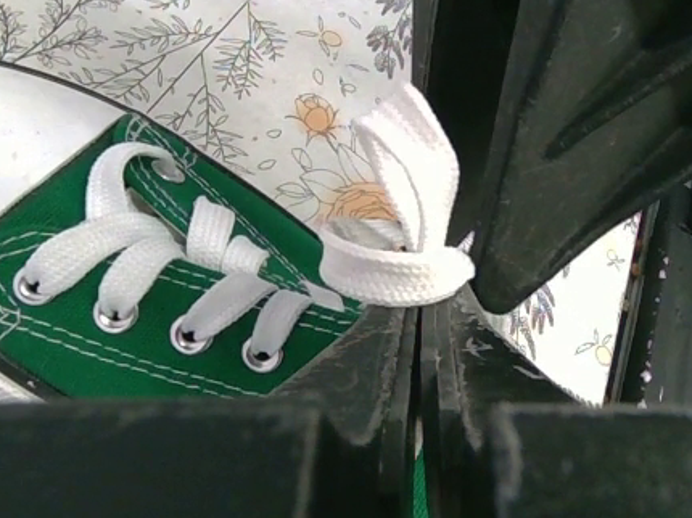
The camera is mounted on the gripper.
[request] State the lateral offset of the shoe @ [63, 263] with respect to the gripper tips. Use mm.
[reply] 82 millimeters to the left
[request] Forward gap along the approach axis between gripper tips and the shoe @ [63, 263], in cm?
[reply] 0.6 centimeters
